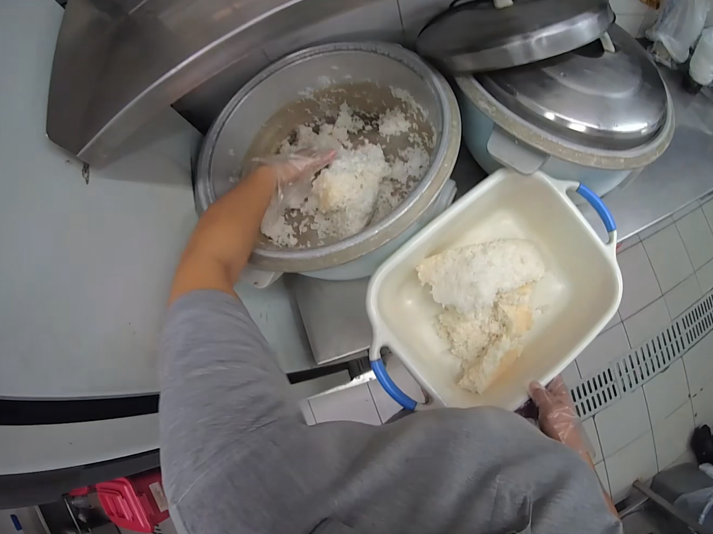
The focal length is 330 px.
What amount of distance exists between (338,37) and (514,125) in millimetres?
465

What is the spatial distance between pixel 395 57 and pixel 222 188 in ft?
1.25

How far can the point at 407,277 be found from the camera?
620 millimetres

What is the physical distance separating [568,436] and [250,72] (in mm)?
861

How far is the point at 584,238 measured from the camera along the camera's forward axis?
46.4 cm

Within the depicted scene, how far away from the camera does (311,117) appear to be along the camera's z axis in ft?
2.27

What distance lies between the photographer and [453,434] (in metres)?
0.25

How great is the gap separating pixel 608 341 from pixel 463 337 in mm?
1147

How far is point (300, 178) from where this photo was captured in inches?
20.94

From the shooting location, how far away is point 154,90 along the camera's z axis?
0.756 ft

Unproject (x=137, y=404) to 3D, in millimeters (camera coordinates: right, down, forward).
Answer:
(-216, 133, 250)

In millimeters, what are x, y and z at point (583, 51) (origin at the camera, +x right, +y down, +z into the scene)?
(353, -347, 350)

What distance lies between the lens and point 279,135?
68.6cm

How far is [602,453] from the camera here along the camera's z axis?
1032 millimetres

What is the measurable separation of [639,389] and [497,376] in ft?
4.11

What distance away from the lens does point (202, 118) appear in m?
0.64

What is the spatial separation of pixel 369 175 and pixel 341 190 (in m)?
0.06

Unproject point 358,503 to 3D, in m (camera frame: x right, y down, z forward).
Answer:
(-0.002, 0.147, 0.169)
